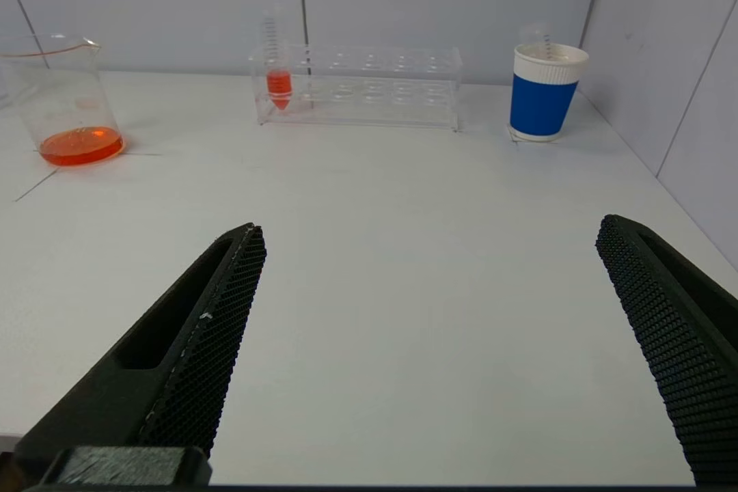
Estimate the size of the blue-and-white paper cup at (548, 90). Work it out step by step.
Actual size ~ 11.0 cm
Opposite edges: (545, 140), (552, 43)
Size in pixels = sqrt((552 - 545)**2 + (140 - 43)**2) = 97 px
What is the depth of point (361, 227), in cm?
36.7
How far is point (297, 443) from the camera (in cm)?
22.1
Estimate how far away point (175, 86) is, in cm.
62.3
